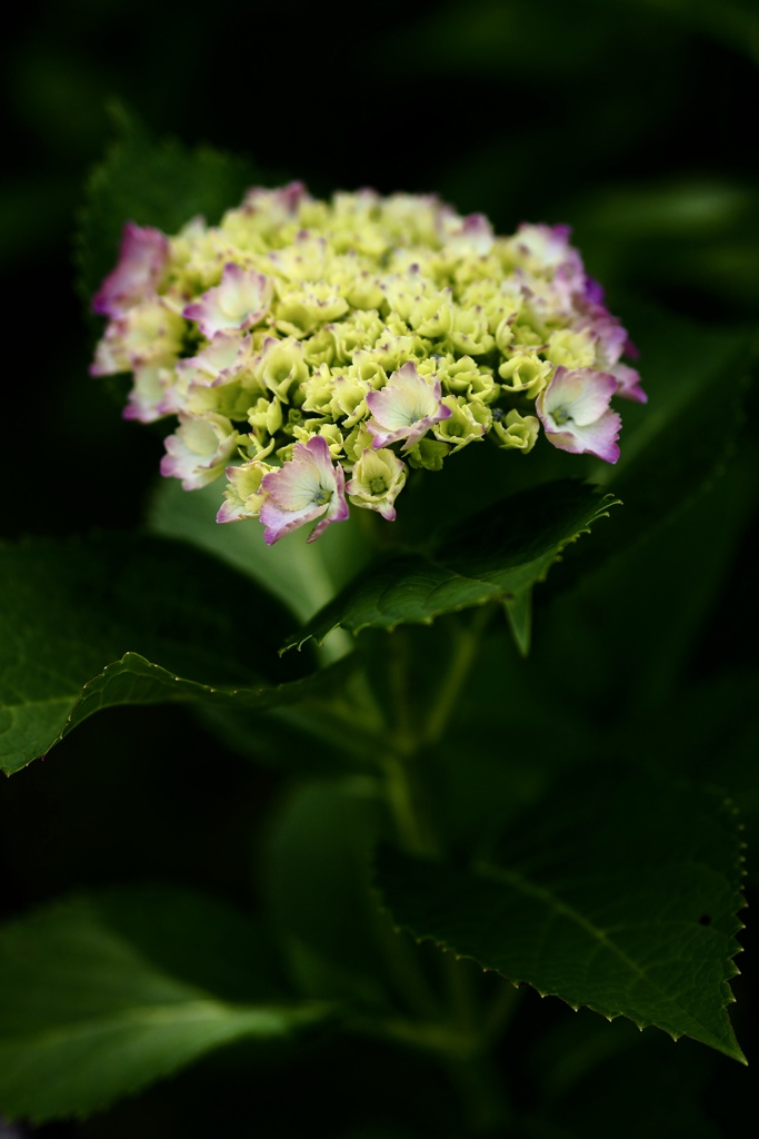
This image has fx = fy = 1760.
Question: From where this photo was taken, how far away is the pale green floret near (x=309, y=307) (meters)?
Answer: Around 0.363 meters.

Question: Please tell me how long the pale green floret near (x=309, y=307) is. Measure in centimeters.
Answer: Around 1.5 centimeters.

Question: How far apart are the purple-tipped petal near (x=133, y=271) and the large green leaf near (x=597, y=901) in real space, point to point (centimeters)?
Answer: Around 17.7 centimeters.

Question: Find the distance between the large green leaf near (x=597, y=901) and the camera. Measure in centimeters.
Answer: Around 38.8 centimeters.

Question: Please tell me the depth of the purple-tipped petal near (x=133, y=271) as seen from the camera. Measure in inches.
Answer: Around 16.0 inches.

